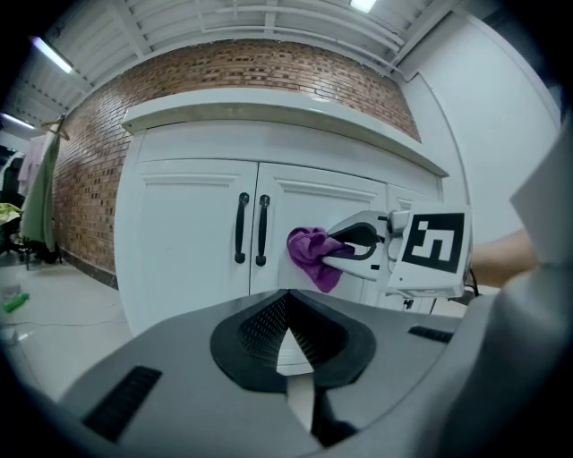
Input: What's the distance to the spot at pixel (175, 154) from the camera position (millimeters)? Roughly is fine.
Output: 205
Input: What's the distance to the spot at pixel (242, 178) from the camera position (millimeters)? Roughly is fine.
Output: 229
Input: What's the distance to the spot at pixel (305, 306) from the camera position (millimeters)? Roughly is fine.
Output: 80
